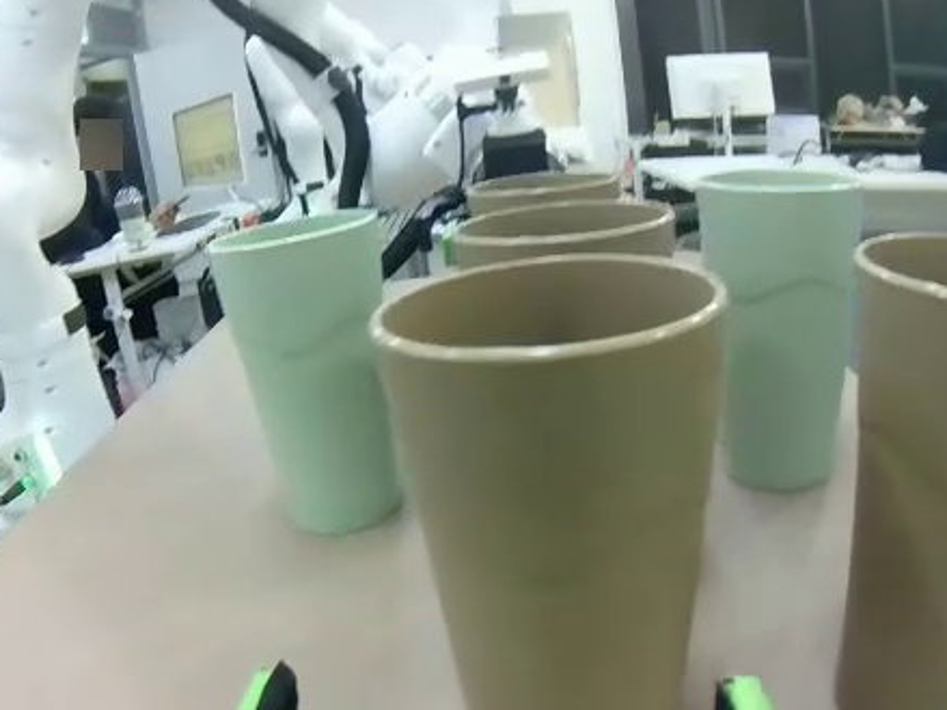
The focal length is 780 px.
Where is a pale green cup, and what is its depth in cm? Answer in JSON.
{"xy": [300, 285], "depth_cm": 34.5}
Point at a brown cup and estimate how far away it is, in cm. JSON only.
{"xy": [635, 231], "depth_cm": 26.3}
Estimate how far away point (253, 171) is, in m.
2.815
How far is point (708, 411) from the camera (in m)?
0.169
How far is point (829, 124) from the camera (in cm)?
514.9
